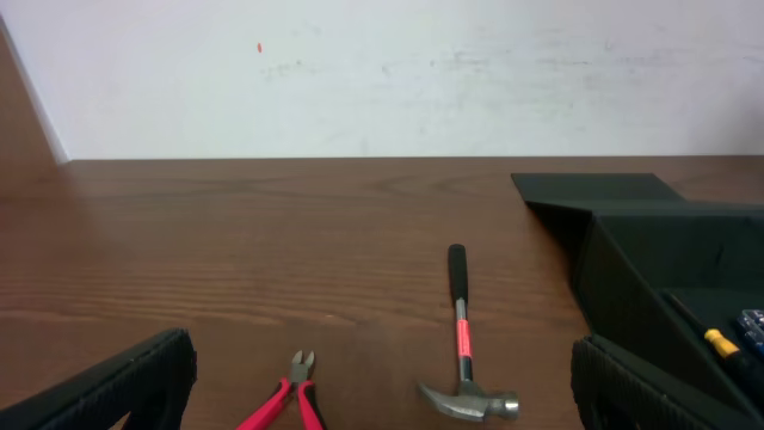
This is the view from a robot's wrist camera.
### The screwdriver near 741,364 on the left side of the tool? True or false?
False

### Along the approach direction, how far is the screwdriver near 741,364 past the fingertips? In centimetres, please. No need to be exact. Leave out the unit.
12

